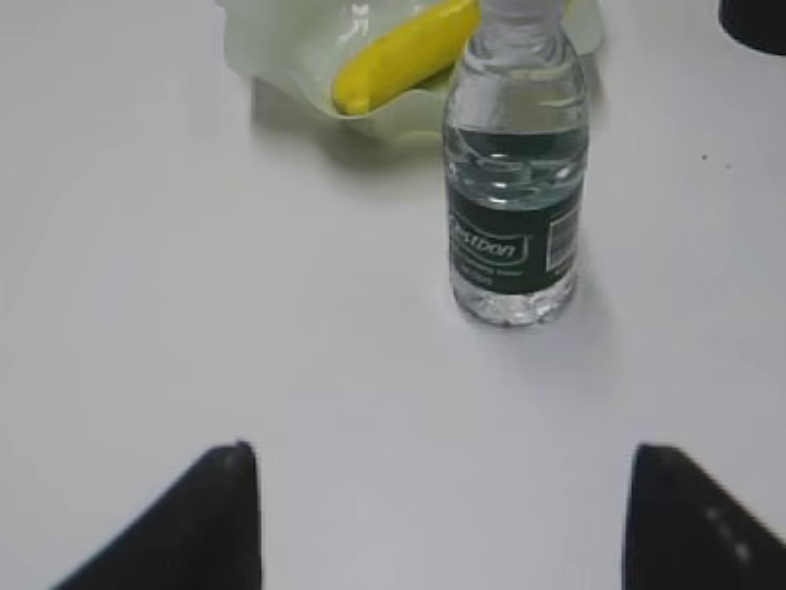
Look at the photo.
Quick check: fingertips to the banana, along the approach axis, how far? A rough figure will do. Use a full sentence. Looking down the gripper's axis, the fingertips are behind the banana by 442 mm.
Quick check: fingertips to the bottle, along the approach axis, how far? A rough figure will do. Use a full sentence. Looking down the gripper's axis, the fingertips are behind the bottle by 248 mm.
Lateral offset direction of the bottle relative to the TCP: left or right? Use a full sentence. Horizontally, the bottle is offset from the gripper to the right.
